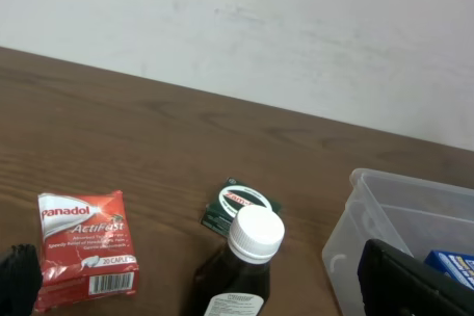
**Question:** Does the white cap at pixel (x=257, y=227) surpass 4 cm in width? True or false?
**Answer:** false

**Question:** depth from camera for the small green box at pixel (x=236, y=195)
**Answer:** About 34.8 cm.

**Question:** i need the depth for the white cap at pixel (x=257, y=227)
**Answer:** The depth is 19.5 cm.

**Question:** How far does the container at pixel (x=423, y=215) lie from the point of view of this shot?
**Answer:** About 31.3 cm.

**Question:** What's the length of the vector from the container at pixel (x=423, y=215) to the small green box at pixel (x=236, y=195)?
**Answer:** Around 17.5 cm.

